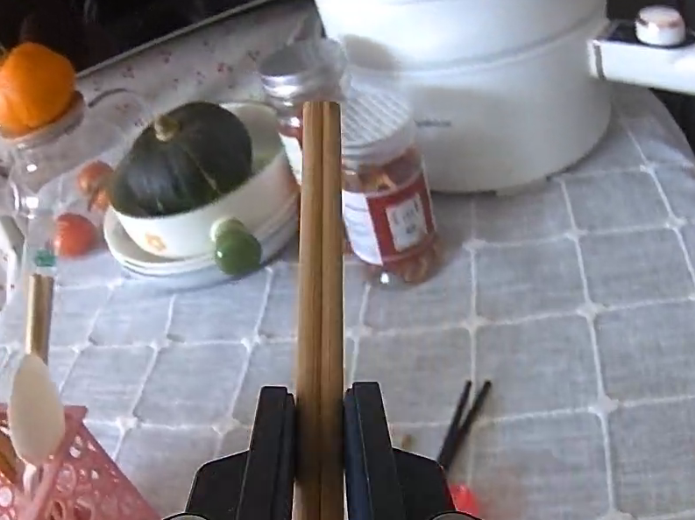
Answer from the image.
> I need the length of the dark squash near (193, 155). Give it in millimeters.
Roughly 118 millimeters
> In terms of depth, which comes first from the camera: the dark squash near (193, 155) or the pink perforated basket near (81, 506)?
The pink perforated basket
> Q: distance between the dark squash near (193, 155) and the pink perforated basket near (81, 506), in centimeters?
Roughly 26.8 centimeters
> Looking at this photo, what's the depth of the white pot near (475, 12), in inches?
Roughly 15.1 inches
